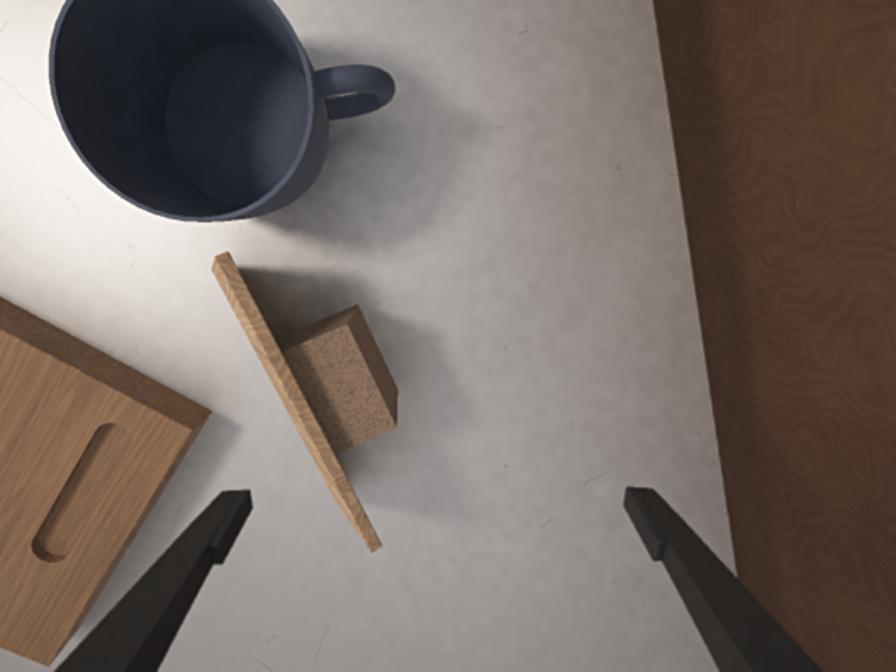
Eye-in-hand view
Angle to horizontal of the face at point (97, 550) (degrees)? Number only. 0
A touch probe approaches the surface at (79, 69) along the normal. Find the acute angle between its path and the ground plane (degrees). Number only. 1
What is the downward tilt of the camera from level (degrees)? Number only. 76
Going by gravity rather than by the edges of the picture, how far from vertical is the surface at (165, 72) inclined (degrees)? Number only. 8
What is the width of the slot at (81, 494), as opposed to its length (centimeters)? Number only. 2
